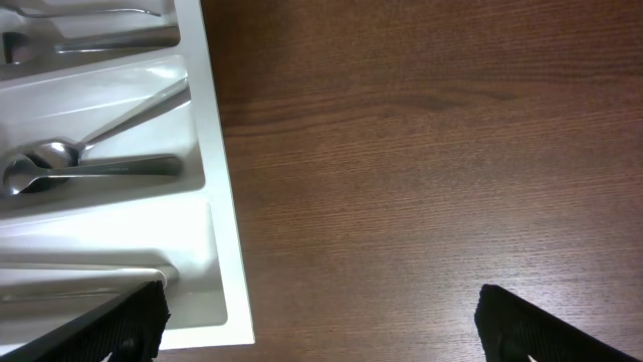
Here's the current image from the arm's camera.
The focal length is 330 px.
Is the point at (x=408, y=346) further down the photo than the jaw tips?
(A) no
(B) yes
B
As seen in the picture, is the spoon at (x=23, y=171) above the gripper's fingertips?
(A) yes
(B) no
A
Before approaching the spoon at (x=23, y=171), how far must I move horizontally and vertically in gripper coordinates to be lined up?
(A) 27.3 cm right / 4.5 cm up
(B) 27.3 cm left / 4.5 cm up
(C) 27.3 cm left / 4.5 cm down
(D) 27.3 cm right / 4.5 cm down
C
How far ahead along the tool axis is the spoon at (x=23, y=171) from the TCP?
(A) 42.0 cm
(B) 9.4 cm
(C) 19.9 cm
C
